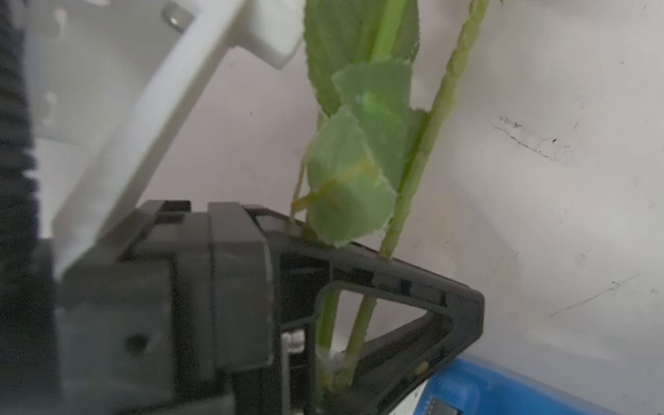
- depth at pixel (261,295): 8 cm
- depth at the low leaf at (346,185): 10 cm
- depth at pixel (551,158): 17 cm
